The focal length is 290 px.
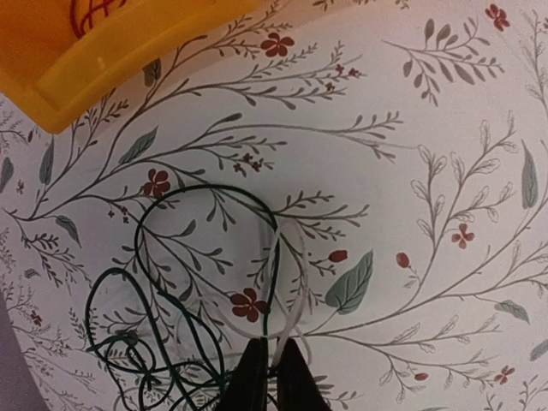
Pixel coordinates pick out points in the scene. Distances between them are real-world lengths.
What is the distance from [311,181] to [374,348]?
0.294ft

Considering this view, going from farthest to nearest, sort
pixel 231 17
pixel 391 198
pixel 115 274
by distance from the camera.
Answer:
pixel 115 274
pixel 391 198
pixel 231 17

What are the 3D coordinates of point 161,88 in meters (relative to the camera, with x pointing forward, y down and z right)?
(0.136, -0.058, -0.057)

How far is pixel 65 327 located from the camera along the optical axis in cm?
16.0

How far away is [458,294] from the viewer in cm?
12.0

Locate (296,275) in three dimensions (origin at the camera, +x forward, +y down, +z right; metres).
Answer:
(0.132, 0.034, 0.012)

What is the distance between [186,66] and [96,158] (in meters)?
0.073

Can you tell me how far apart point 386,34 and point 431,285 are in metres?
0.123

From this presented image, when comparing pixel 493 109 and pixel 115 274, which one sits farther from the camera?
pixel 115 274

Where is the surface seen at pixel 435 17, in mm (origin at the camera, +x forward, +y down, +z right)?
(112, -94, 84)

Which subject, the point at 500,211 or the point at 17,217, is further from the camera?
the point at 17,217

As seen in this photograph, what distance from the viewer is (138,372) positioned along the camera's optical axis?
15.1cm

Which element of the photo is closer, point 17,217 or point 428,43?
point 428,43

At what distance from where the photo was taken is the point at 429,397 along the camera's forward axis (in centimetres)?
12.5

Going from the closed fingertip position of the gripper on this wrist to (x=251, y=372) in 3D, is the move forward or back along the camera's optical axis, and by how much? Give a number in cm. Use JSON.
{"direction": "back", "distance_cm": 2.4}

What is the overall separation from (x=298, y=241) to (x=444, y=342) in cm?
9.7

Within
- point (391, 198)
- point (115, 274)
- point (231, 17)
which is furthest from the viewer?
point (115, 274)

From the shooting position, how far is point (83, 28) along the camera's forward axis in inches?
5.35

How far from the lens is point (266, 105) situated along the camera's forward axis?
0.422ft

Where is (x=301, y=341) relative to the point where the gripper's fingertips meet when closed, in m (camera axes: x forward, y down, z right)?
(0.040, 0.018, 0.015)

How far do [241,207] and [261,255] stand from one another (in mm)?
24

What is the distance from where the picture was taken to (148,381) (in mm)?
151

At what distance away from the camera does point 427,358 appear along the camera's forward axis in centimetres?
12.4

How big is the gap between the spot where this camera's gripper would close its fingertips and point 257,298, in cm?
4.3

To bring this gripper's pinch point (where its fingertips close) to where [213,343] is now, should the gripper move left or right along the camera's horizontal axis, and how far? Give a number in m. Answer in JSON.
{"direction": "left", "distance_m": 0.031}

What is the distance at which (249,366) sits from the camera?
7.3 centimetres

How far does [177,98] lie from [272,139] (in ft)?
0.175
